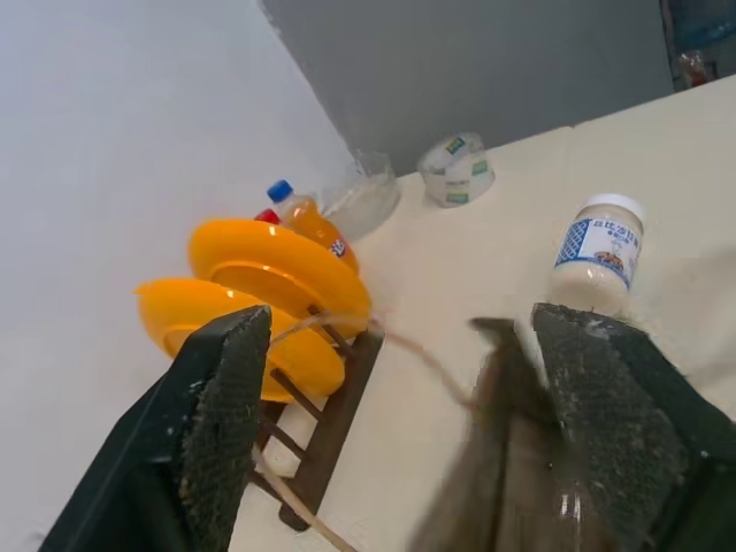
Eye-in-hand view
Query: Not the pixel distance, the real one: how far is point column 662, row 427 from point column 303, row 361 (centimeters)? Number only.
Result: 31.5
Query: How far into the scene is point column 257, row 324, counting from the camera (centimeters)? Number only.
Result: 9.7
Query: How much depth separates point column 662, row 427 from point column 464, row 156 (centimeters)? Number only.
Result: 50.2
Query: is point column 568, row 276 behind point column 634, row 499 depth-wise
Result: Yes.
